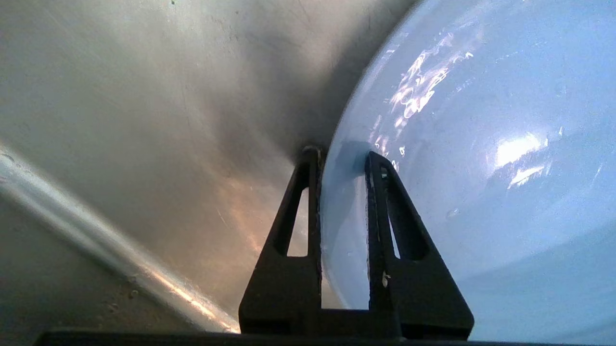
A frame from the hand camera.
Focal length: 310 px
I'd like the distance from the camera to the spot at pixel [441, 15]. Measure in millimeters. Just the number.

102

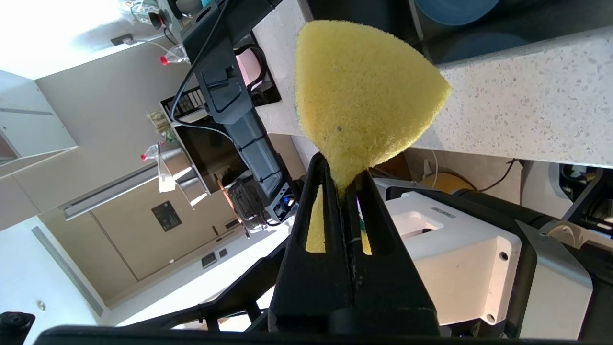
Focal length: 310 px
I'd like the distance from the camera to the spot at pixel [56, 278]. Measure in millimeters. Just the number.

3110

